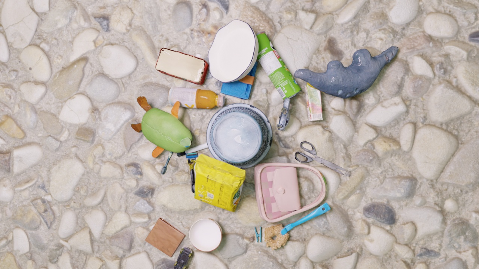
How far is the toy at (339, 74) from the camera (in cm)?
107.7
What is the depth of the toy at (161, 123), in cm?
117.2
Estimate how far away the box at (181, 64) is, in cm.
116.9
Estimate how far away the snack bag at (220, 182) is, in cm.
109.8
